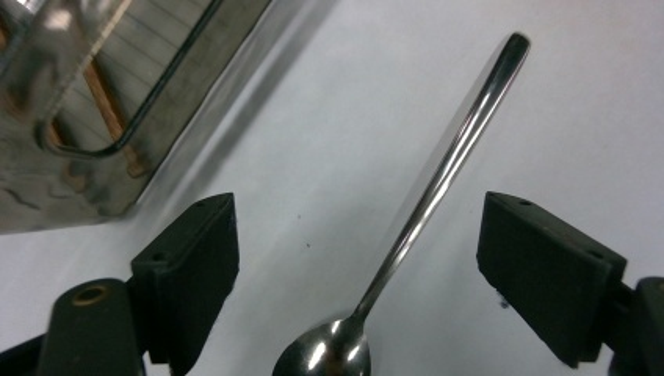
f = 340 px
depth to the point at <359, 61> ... 143 millimetres.
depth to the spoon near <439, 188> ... 139 millimetres.
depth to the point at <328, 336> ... 139 millimetres.
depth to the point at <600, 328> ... 65 millimetres.
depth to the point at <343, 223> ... 142 millimetres.
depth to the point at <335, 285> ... 141 millimetres.
